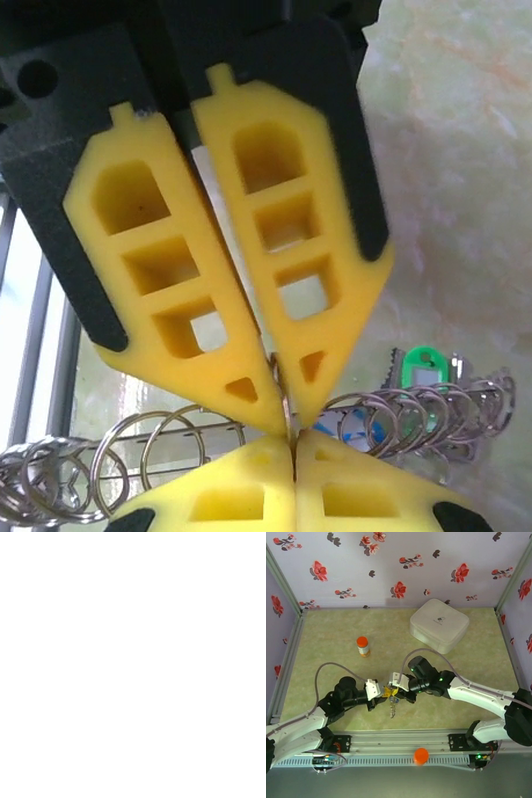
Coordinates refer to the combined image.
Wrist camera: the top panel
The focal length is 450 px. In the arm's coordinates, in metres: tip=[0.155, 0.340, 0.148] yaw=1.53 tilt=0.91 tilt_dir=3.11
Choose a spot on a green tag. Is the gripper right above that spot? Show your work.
Green tag: pixel (421, 365)
Where the gripper would land: (297, 488)
Gap right in the picture ≈ 0.063 m
Gap up in the picture ≈ 0.054 m
Picture right, in the arm's axes = (cos(yaw), sin(yaw)) = (cos(1.53), sin(1.53)) = (0.041, 0.999)
Picture up, in the arm's axes = (-sin(yaw), cos(yaw)) = (-0.999, 0.041)
Move = gap right · picture right + gap up · picture up = 0.063 · (0.041, 0.999) + 0.054 · (-0.999, 0.041) = (-0.051, 0.065) m
Target = tip + move = (0.155, 0.340) + (-0.051, 0.065) = (0.104, 0.405) m
Length of the move = √((-0.051)² + 0.065²) = 0.083 m
Lined up (within 0.02 m)? 0.083 ≥ 0.02, so no
